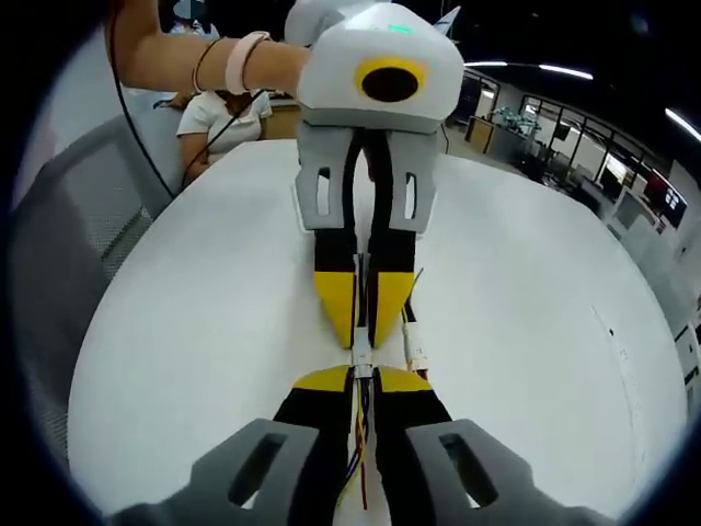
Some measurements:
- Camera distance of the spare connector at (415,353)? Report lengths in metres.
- 0.135 metres
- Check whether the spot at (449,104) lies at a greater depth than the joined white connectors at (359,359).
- no
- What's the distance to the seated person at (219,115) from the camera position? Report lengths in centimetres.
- 52.1 centimetres
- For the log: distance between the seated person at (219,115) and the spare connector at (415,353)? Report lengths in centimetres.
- 81.3 centimetres
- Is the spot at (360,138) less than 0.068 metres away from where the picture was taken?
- no
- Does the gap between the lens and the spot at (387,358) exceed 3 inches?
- yes
